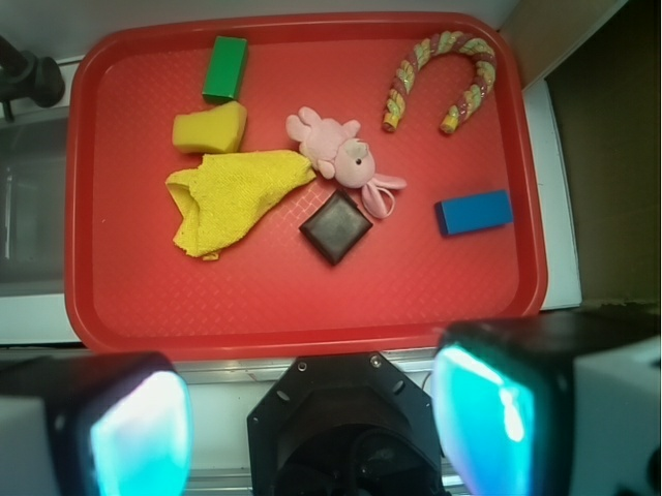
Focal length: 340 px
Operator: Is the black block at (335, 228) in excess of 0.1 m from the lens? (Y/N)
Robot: Y
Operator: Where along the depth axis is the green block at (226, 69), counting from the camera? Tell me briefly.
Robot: From the lens, the green block at (226, 69) is about 0.284 m away.
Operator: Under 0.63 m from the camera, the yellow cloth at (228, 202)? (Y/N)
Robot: Y
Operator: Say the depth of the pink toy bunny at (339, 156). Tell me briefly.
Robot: The pink toy bunny at (339, 156) is at a depth of 0.261 m.
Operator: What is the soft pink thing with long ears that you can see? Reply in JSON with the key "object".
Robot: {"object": "toy bunny"}
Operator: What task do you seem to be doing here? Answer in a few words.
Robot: Picking up objects from a tray
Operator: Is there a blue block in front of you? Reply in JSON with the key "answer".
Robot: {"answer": "yes"}
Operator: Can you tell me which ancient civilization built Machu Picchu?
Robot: Machu Picchu was built by the Inca civilization.
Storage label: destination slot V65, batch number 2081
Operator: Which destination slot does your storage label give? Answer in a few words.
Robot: Slot V65
